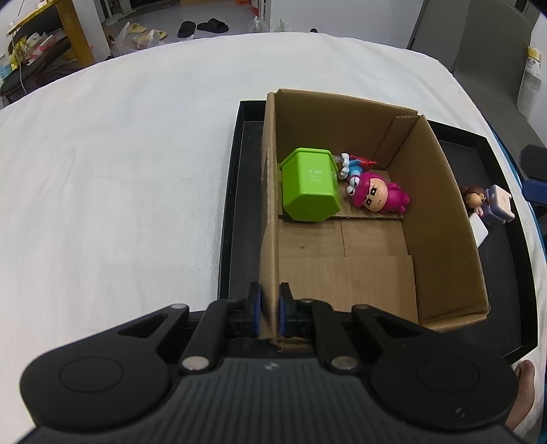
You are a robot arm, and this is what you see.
[request] Is the black tray at x=236, y=191 nearer to the camera than the green plastic container at x=309, y=184, or the other way round?
[reply] the green plastic container
[request] Find the distance between the white cloth at x=120, y=171 and the camera. Use meters.
[reply] approximately 0.293m
[request] Estimate how far from the lens the open cardboard box at x=440, y=219 is. Use meters.
[reply] approximately 0.188m
[request] depth of the blue-and-red toy at x=355, y=164
Use meters.
[reply] approximately 0.251m
[request] Is the spot at x=467, y=269 further away from the camera than the pink figurine at x=375, y=195?
[reply] no
[request] What is the distance between the camera and the spot at x=227, y=157 in meters?
[reply] approximately 0.301m
[request] depth from camera for the spot at x=183, y=136
Use meters.
[reply] approximately 0.318m
[request] Next, the distance between the blue-and-red toy at x=355, y=164 and the green plastic container at x=309, y=184. Use meters.
[reply] approximately 0.082m
